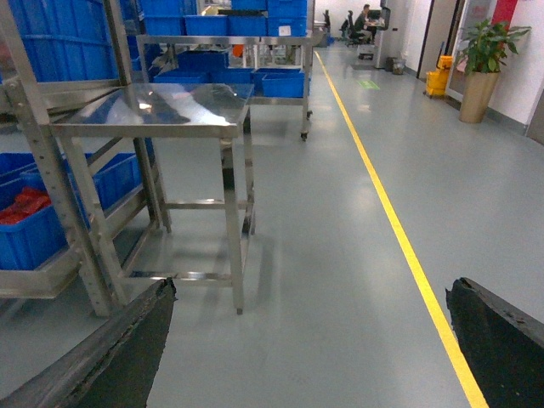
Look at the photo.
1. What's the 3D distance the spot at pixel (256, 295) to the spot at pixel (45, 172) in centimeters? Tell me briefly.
Around 90 centimetres.
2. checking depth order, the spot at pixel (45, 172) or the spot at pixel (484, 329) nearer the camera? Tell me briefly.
The spot at pixel (484, 329), I think.
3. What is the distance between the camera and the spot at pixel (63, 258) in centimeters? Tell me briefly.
Close to 114 centimetres.
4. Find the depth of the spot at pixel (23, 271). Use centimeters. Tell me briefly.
Roughly 105 centimetres.
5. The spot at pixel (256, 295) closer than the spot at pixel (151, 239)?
yes
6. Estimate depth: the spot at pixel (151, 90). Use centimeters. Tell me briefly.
Roughly 139 centimetres from the viewpoint.
